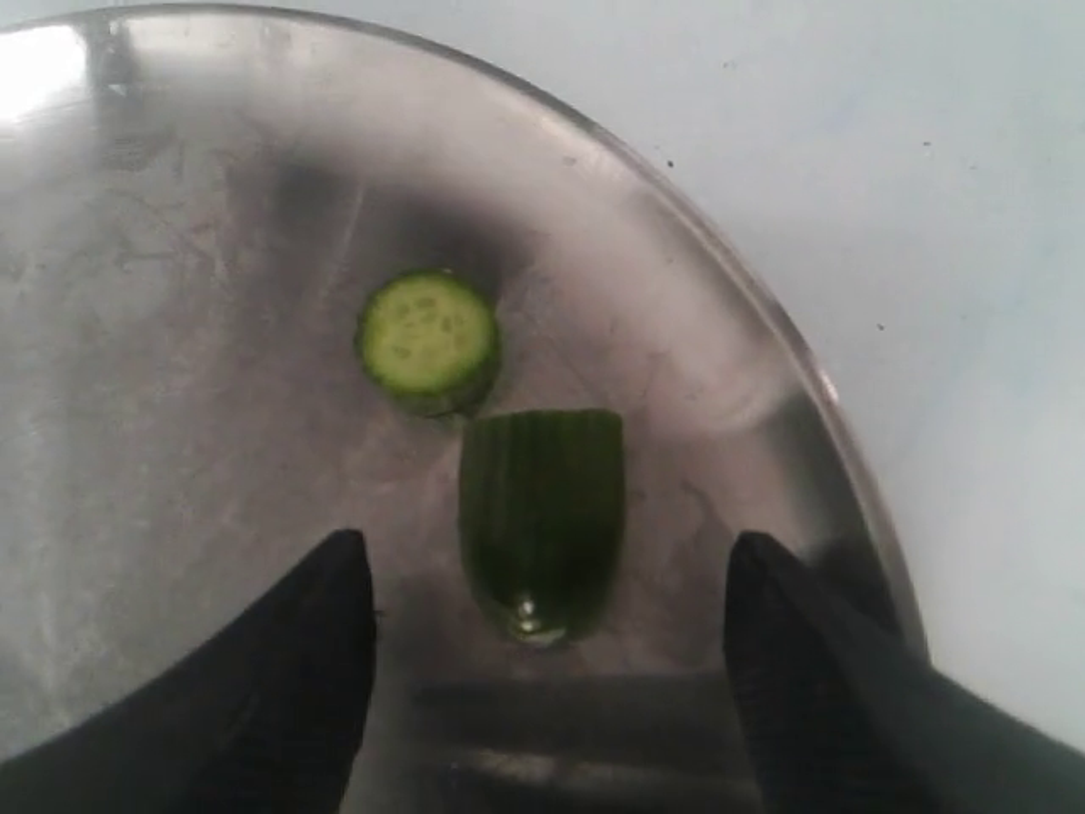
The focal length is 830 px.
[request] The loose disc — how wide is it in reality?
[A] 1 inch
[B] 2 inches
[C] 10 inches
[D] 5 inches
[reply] A
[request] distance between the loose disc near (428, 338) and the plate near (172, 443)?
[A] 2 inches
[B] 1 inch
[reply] A
